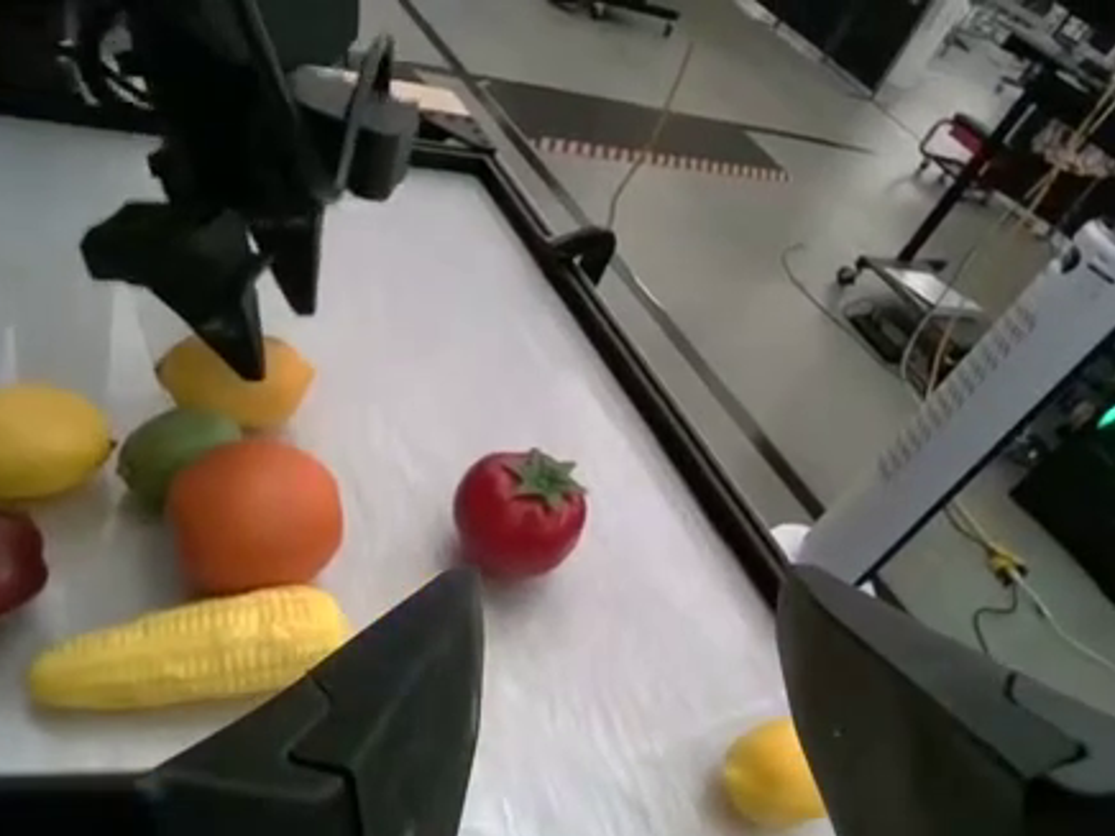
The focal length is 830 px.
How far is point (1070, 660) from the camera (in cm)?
211.0
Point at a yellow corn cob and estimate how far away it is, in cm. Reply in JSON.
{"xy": [226, 648], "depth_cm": 32.9}
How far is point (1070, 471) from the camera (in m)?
2.590
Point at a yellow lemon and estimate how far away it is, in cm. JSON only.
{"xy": [21, 443], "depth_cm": 35.3}
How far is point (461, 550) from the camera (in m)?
0.474
